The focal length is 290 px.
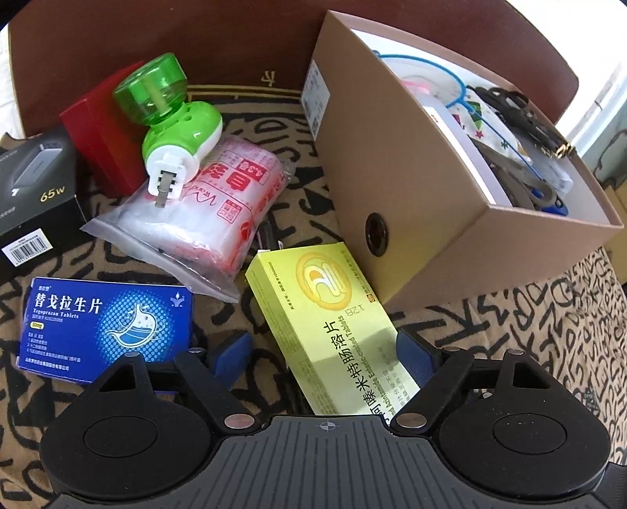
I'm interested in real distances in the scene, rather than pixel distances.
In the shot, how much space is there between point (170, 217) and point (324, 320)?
10.6 cm

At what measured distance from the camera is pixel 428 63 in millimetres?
273

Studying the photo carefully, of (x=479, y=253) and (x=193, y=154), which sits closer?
(x=479, y=253)

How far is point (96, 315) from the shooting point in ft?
0.38

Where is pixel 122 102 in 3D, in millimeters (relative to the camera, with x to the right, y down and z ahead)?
(-125, -101, 126)

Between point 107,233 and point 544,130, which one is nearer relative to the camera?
point 107,233

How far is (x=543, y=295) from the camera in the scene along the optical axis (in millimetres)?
265

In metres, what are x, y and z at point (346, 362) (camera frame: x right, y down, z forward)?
(0.010, 0.045, 0.131)

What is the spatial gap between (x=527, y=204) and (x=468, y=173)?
11.1cm

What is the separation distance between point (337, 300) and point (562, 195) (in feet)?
0.92

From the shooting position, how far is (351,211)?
0.665 feet

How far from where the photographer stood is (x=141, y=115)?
13.9 cm

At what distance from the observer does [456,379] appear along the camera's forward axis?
0.238 feet

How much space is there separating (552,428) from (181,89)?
0.762 feet

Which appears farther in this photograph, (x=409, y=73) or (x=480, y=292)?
(x=409, y=73)

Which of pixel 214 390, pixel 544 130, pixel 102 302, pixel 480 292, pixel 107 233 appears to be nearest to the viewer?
pixel 214 390

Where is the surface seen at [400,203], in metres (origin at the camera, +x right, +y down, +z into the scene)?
(0.039, -0.033, 0.147)

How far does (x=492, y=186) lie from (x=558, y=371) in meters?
0.21

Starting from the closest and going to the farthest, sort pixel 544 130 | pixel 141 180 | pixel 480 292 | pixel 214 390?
pixel 214 390
pixel 141 180
pixel 480 292
pixel 544 130

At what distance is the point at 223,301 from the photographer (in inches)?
6.46

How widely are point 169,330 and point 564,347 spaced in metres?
0.36

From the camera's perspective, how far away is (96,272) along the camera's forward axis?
0.14m

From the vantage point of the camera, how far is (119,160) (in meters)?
0.15
